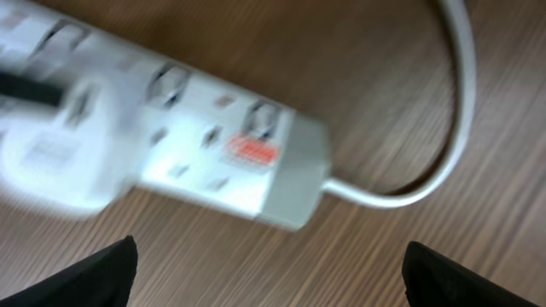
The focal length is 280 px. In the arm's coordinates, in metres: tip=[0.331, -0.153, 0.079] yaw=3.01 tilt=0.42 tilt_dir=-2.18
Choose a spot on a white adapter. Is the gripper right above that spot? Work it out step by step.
White adapter: pixel (154, 127)
Spot straight below the gripper: (248, 208)
Error right in the picture ≈ -0.048 m
Error up in the picture ≈ 0.045 m
Picture right, in the arm's axes = (cos(yaw), sin(yaw)) = (cos(3.01), sin(3.01)) = (-0.991, 0.131)
Picture up, in the arm's axes = (-sin(yaw), cos(yaw)) = (-0.131, -0.991)
Move = error right × picture right + error up × picture up = -0.048 × (-0.991, 0.131) + 0.045 × (-0.131, -0.991) = (0.042, -0.051) m
Goal = tip + move = (0.331, -0.153) + (0.042, -0.051) = (0.373, -0.204) m
Distance to move = √(0.042² + (-0.051)²) = 0.066 m
Lined up (within 0.02 m)? 0.066 ≥ 0.02, so no
